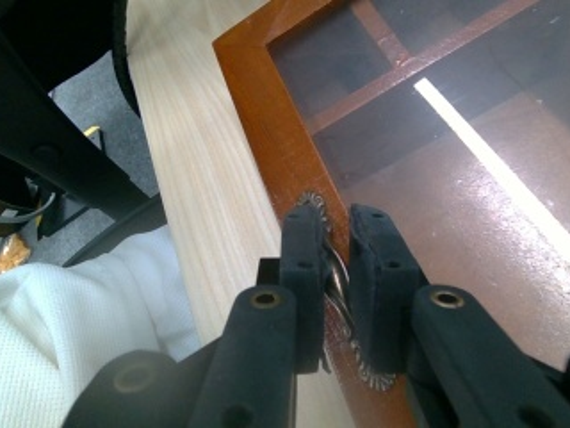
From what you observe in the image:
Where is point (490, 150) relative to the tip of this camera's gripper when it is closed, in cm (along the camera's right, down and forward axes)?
(7.7, -3.4, 5.4)

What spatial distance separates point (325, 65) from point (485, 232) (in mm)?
130

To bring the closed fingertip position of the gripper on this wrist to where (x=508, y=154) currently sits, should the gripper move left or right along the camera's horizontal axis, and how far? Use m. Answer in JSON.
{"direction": "right", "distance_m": 0.083}

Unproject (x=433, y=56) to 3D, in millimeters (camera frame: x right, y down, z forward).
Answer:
(76, -80, 194)

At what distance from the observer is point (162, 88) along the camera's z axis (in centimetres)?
28.6

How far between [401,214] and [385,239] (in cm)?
9.1

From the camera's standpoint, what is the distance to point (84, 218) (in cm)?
156.0

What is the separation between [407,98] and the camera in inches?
7.56

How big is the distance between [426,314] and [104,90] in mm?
2100

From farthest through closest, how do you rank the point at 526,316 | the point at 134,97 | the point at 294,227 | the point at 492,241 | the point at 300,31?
the point at 134,97, the point at 300,31, the point at 492,241, the point at 526,316, the point at 294,227

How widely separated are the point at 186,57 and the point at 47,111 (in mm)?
176

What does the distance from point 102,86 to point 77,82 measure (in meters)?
0.221

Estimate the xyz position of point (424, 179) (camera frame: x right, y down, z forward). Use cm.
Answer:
(6.4, -1.6, 17.4)

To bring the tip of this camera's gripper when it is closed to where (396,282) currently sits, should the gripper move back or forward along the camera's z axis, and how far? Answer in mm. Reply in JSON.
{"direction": "back", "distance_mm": 34}

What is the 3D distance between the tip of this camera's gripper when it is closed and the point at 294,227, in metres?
0.015

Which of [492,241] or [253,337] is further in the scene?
[492,241]

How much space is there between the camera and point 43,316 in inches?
10.34

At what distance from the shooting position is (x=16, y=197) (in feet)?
4.970

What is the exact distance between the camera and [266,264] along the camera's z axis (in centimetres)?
9.4

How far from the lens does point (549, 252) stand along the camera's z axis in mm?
131

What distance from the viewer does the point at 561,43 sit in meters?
0.170

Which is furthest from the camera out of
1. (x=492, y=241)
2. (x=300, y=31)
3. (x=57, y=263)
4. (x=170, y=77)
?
(x=57, y=263)

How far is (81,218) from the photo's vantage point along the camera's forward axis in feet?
5.149

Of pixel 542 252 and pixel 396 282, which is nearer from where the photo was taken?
pixel 396 282

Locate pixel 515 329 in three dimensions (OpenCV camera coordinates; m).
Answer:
(0.076, 0.038, 0.124)

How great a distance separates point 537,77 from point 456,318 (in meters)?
0.156

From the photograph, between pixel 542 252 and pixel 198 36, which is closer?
pixel 542 252
